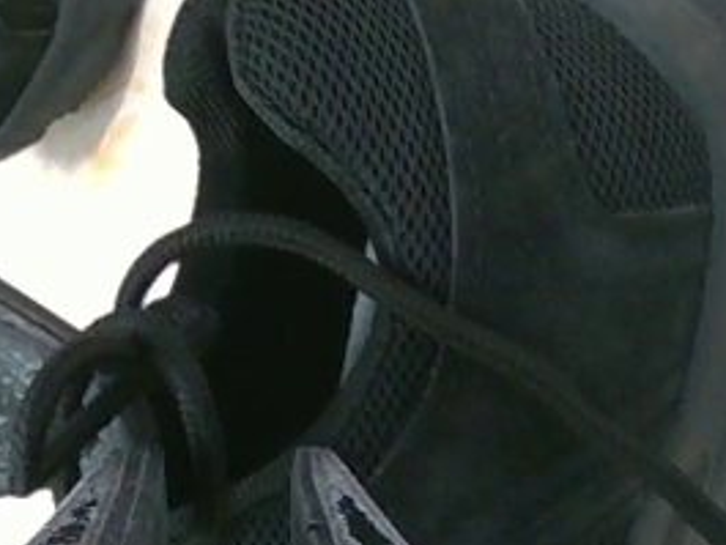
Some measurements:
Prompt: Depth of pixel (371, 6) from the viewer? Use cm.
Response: 15.8cm

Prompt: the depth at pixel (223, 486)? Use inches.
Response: 6.7in

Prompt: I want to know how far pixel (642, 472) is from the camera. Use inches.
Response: 6.7in

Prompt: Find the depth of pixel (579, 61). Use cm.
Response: 16.9cm

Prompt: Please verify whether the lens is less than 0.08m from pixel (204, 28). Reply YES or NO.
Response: NO

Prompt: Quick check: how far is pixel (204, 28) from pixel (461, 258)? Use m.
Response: 0.049m

